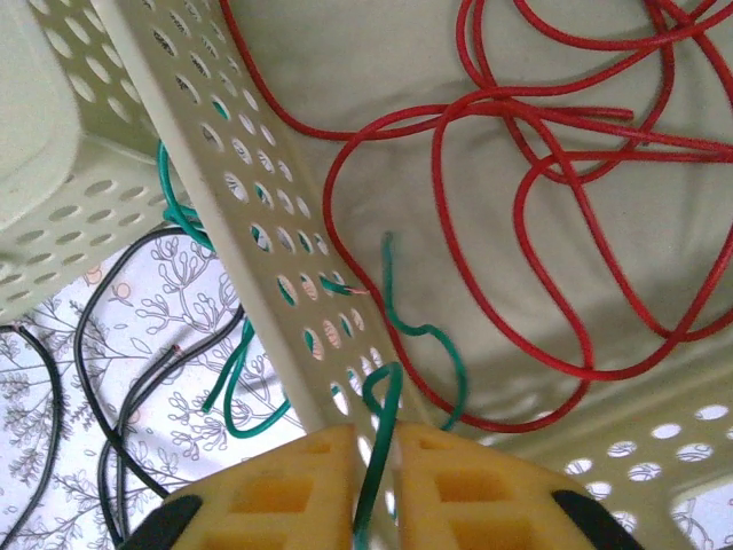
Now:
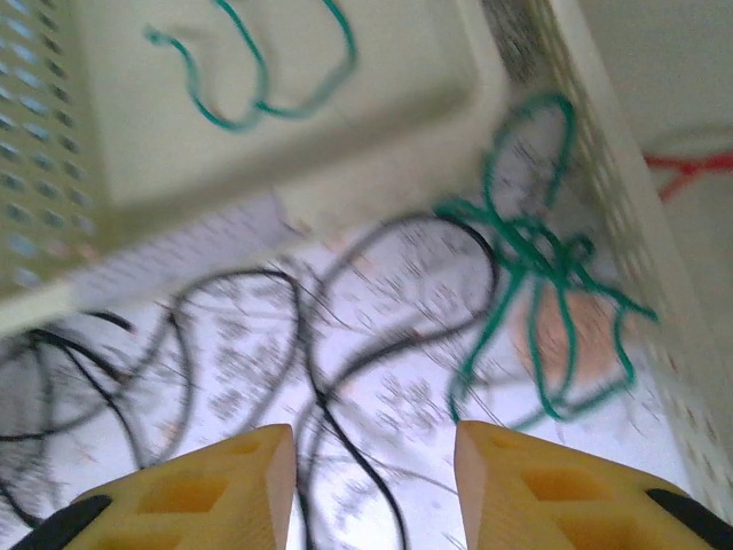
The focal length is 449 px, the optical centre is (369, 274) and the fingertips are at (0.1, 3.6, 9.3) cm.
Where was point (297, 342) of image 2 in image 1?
[79, 382]
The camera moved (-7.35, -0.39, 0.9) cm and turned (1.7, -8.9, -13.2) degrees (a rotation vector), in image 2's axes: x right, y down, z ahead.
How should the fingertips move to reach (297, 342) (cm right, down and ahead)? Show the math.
In image 1: (79, 382)
Lens distortion: small
With the camera's turn undone = (79, 382) rotated by (-1.7, 8.9, 13.2) degrees = (151, 330)
Disparity in x = 151 - 297 = -146 px
Pixels from centre = 151 - 369 = -218 px
Depth = (focal length · move right - pixels from centre · move ahead) / disparity = (449 · (-7.35) - (-218) · 0.9) / (-146) = (-3300.15 - (-196.2)) / (-146) = -3103.95 / (-146) = 21.3 cm
Right of the camera = (x - centre x) · depth / focal length = (297 - 369) · 21.3 / 449 = -3.4 cm
Down from the camera = (y - centre y) · depth / focal length = (342 - 274) · 21.3 / 449 = 3.2 cm
Offset = (right, down, depth) - fingertips = (-3.4, 3.2, 21.3) - (0.1, 3.6, 9.3) = (-3.5, -0.4, 12.0) cm
Between the fingers? no
